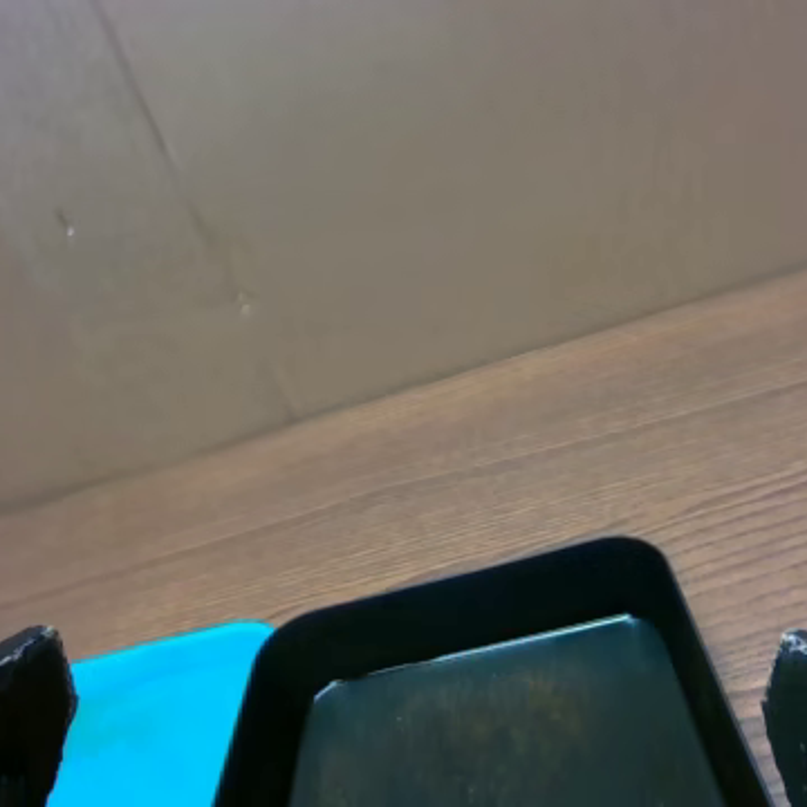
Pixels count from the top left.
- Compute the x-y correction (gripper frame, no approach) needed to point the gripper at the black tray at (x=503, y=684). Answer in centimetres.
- Shift 3.8 cm to the right and 17.6 cm down.
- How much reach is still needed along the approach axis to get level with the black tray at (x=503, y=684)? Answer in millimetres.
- Something like 168 mm.
